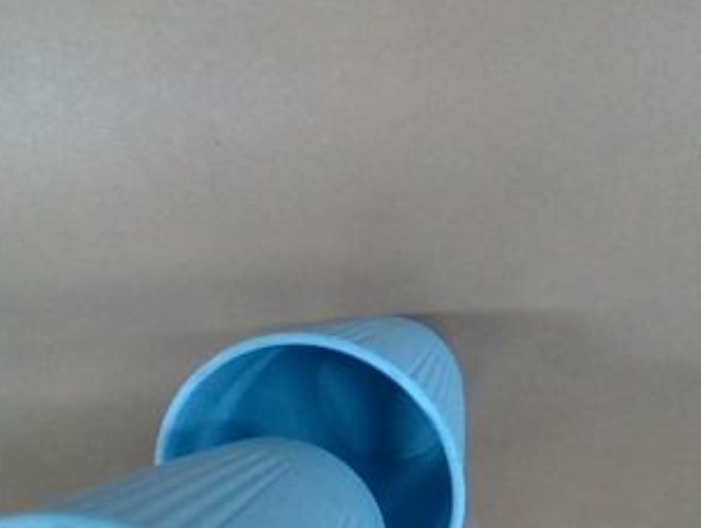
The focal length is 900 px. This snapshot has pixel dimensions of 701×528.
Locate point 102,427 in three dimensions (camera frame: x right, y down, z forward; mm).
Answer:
(-100, 67, 369)

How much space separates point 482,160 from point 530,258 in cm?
3.8

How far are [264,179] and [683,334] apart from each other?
6.37 inches

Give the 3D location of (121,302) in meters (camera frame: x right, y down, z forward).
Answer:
(-0.089, 0.015, 0.360)

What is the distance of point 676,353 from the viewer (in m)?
0.308

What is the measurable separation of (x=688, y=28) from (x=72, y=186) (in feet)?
0.762

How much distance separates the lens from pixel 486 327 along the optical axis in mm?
324

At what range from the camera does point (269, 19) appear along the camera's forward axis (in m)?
0.330

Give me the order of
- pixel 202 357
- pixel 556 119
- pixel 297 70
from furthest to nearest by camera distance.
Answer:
pixel 202 357 > pixel 297 70 > pixel 556 119

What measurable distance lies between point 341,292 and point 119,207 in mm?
92

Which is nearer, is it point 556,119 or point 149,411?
point 556,119

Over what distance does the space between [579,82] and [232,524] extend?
0.217 meters

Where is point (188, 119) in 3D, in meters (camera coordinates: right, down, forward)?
(-0.059, -0.053, 0.343)

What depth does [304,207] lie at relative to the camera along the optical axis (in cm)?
33.6

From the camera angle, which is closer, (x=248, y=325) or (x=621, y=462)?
(x=621, y=462)

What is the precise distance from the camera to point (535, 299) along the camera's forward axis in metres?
0.319

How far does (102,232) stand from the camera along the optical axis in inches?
14.08

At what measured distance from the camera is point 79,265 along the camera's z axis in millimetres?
362

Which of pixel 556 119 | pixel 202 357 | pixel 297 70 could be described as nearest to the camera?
pixel 556 119

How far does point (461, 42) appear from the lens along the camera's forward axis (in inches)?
12.37

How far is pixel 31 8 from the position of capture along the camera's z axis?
0.353 metres

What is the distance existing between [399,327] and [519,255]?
2.04 inches

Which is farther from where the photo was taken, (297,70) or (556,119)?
(297,70)
